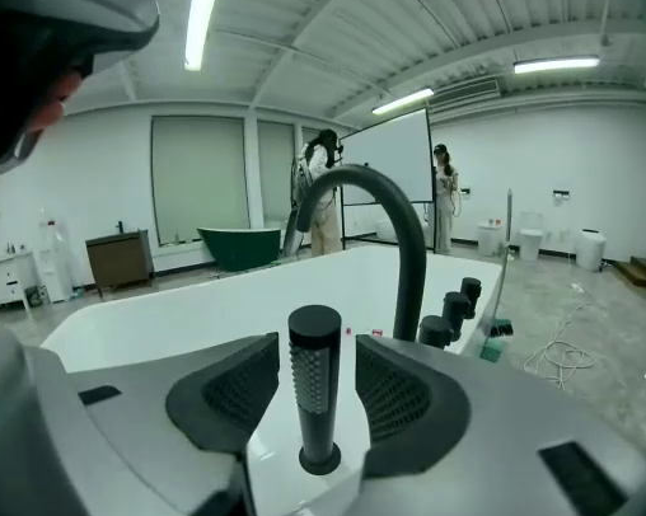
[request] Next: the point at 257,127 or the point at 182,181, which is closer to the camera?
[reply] The point at 182,181
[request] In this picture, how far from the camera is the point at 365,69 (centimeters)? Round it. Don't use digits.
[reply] Three hundred thirty-two centimetres
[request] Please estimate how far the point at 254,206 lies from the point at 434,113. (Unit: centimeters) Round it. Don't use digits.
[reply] Five hundred ninety-four centimetres
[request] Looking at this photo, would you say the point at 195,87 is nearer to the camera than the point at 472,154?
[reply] Yes
